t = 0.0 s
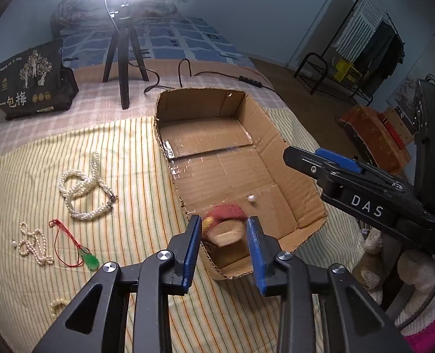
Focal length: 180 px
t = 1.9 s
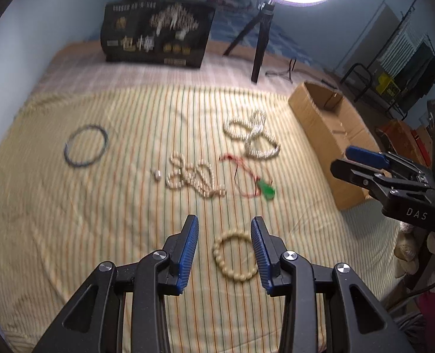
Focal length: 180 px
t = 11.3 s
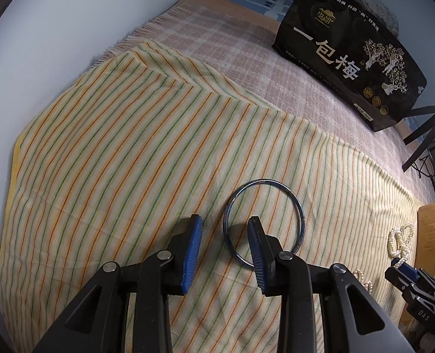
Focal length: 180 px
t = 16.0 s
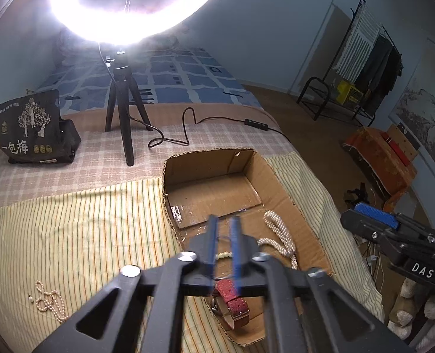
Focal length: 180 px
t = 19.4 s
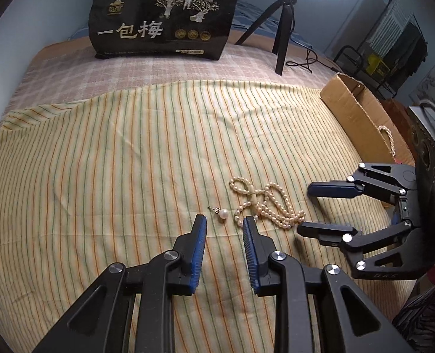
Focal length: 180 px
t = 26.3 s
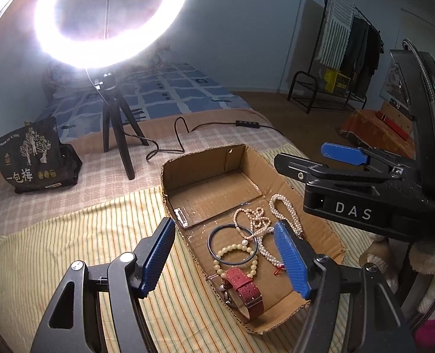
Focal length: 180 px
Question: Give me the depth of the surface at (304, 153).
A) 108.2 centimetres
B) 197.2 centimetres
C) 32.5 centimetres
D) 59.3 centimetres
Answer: A

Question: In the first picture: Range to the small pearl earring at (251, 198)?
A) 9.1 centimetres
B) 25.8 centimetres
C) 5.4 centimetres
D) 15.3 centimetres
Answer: B

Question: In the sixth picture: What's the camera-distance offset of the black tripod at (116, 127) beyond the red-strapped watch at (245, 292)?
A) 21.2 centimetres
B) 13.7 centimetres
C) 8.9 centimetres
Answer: B

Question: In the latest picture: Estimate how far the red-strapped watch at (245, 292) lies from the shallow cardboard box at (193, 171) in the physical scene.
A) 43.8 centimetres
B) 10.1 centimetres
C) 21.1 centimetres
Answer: C

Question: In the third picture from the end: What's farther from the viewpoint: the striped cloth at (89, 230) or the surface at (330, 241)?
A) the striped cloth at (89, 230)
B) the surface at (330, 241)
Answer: B

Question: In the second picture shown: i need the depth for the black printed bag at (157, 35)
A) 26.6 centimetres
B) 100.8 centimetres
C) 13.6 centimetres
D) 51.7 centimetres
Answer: A

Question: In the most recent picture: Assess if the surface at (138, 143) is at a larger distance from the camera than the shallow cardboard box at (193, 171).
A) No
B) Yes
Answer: B

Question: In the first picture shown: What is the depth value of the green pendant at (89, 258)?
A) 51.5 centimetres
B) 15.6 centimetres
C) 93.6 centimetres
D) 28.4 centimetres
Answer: B

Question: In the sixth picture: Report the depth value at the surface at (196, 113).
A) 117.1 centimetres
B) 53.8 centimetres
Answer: B

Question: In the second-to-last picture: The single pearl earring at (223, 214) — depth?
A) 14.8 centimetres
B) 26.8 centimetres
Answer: A

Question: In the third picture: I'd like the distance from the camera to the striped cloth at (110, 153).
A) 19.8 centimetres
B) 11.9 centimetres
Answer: B

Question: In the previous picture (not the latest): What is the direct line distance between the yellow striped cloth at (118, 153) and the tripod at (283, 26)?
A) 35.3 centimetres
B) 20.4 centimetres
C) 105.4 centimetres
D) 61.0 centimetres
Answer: A

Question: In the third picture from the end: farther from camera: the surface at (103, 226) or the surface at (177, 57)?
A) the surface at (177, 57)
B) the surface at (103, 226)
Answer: A

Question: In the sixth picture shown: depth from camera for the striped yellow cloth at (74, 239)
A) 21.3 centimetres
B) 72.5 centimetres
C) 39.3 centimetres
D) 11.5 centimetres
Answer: A

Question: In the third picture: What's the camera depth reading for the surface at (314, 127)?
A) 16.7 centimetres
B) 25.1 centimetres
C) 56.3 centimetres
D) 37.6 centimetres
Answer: A

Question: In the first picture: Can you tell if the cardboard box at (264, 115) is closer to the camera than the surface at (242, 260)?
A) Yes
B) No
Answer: B

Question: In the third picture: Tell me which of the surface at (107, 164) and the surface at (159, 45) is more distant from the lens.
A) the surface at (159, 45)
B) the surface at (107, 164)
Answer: A

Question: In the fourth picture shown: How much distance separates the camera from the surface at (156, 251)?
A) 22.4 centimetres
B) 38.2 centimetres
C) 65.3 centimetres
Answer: A

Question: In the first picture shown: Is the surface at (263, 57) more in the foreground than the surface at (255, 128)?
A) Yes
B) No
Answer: B

